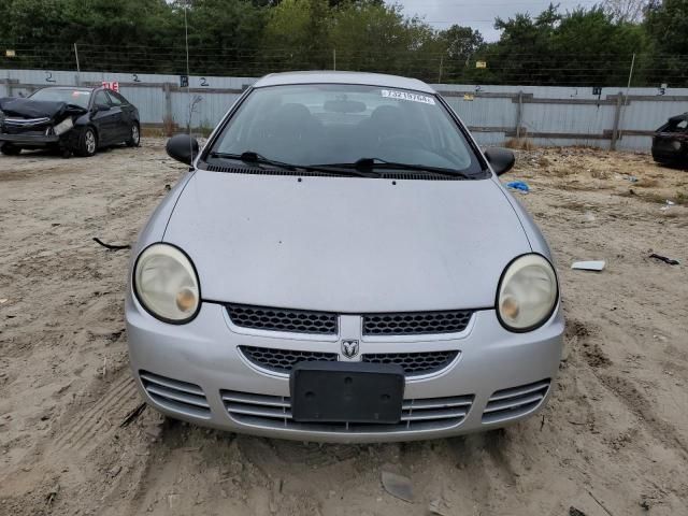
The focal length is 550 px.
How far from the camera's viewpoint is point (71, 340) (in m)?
3.16

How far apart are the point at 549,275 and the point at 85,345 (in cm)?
250

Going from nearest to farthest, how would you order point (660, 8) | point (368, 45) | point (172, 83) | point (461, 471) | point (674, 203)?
point (461, 471) < point (674, 203) < point (172, 83) < point (368, 45) < point (660, 8)

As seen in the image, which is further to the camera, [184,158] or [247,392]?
[184,158]

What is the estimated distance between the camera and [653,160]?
13992 millimetres

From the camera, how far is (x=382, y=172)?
2.68 metres

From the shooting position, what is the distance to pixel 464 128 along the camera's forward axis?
319 centimetres

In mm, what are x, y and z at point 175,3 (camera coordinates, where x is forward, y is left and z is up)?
(32875, 10108, 15275)

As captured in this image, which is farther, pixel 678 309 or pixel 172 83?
pixel 172 83

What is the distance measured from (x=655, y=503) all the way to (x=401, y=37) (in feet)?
93.3

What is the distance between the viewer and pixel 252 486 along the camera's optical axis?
2047mm

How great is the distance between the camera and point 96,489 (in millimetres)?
2029

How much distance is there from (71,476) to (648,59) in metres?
31.6

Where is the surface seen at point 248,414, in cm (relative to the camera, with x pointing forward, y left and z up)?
(189, 33, -54)

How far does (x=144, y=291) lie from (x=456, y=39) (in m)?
40.1

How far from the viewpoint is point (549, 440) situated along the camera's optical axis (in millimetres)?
2428

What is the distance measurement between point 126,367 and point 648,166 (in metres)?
13.2

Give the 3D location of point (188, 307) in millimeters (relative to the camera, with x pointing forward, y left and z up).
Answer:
(1905, 541, -174)

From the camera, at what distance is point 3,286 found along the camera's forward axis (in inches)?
156

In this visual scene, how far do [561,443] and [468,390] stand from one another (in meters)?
0.83

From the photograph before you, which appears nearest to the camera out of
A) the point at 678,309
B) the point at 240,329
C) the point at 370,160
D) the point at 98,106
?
the point at 240,329

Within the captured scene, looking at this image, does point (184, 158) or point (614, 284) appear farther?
point (614, 284)

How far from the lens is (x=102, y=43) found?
27.8 metres
